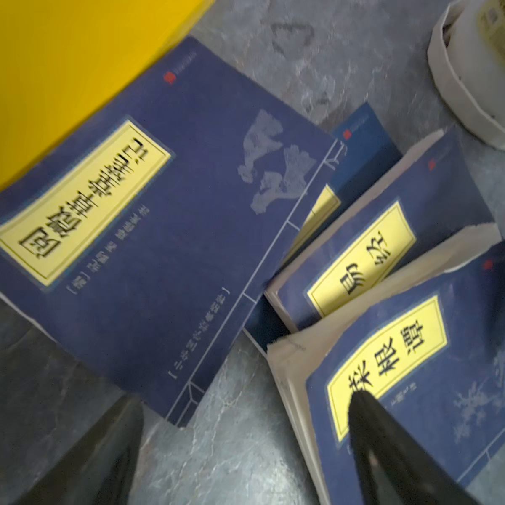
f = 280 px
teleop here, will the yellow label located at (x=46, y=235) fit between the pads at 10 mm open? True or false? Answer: false
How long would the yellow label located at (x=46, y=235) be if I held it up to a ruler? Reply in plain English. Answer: I make the yellow label located at (x=46, y=235) about 90 mm.
